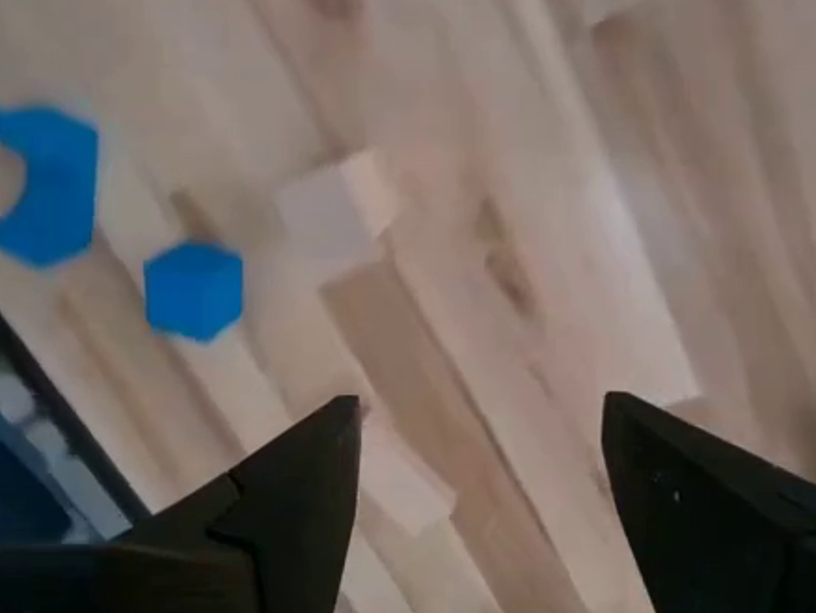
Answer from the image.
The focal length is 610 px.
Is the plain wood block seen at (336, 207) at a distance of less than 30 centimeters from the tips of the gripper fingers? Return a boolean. True
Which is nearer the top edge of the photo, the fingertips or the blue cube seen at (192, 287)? The blue cube seen at (192, 287)
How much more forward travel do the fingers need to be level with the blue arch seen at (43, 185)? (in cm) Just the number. 17.2
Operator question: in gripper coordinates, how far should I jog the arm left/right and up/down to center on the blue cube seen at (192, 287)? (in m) left: 0.109 / down: 0.021
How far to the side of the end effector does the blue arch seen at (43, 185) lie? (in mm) left: 182
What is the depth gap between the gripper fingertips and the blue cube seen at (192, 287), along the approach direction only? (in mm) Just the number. 139
